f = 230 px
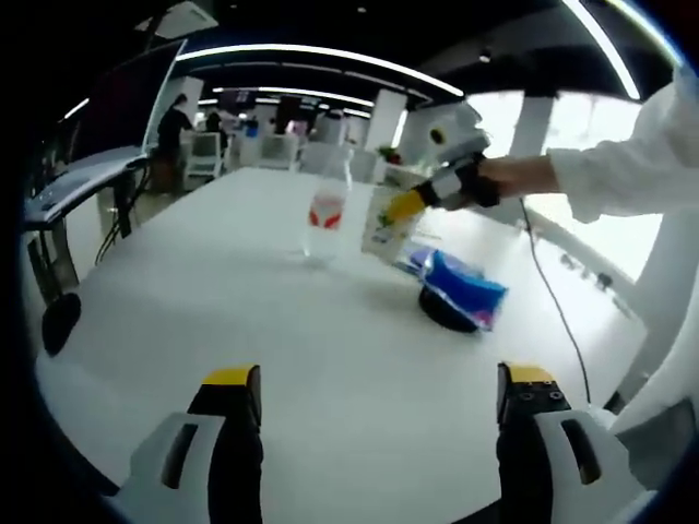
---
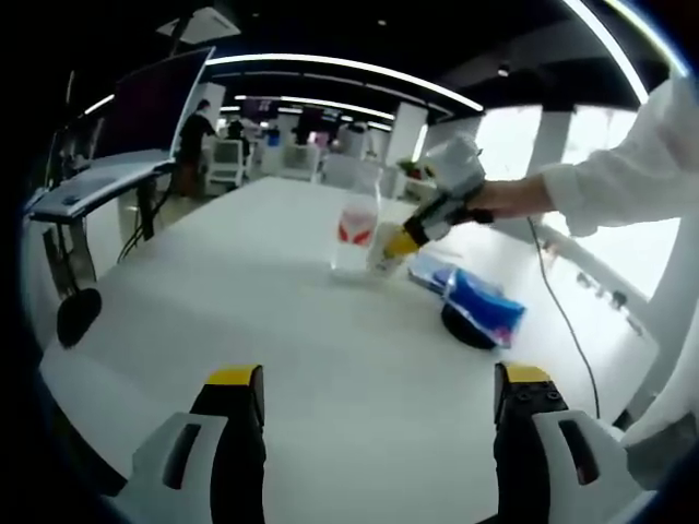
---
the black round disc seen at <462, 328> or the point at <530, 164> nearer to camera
The black round disc seen at <462, 328>.
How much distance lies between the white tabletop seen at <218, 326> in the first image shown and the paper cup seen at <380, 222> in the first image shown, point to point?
22.2 cm.
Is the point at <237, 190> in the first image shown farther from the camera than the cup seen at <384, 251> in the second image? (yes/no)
Yes.
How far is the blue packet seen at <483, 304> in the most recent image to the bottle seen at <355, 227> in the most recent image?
21.6 cm.
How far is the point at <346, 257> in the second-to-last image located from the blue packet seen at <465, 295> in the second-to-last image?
20.3 cm.
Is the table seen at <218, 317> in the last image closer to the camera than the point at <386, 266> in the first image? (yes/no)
Yes.
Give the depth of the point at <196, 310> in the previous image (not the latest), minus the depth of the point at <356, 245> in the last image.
-13.0 cm.
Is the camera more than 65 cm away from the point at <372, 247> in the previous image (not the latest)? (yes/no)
No.
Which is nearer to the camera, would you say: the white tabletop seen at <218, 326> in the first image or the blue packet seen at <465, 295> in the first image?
The white tabletop.
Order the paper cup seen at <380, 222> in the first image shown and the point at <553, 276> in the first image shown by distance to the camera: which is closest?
The paper cup seen at <380, 222> in the first image shown.
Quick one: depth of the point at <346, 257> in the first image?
39.4 cm.
